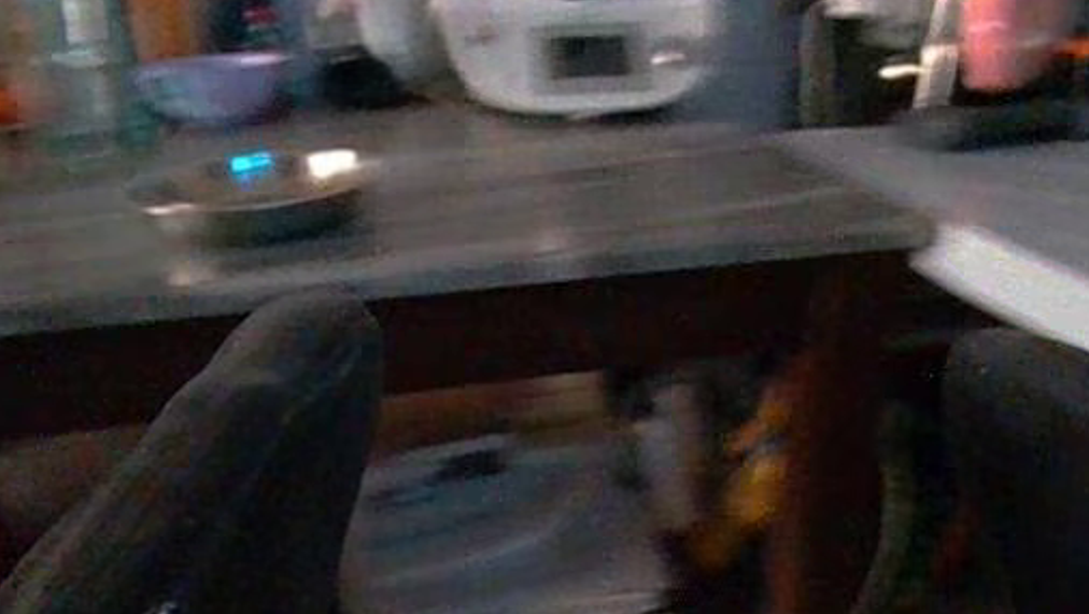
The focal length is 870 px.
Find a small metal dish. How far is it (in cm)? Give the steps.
Location: (188, 207)
Edges: (145, 211), (365, 184)
Span in the image = √((365 - 145)² + (211 - 184)²) = 222 px
Real span ≈ 13.2 cm
Depth = focal length · real span / span in the image = 870 · 13.2 / 222 = 51.7 cm
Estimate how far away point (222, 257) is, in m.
0.523
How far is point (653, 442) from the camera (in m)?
1.082
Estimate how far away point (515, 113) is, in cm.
93.5
